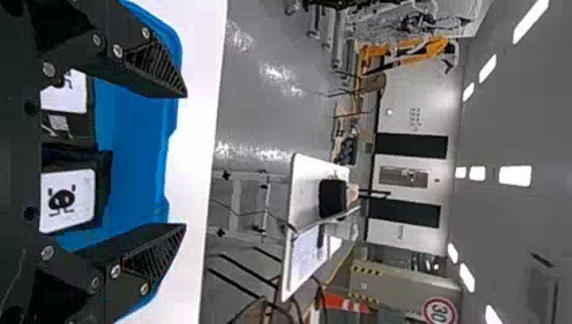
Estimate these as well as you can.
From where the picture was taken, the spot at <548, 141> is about 3.5 meters away.
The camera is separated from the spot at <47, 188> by 0.3 meters.
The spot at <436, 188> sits 9.0 meters from the camera.
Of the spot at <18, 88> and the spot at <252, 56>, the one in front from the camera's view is the spot at <18, 88>.
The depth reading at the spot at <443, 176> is 8.9 meters.
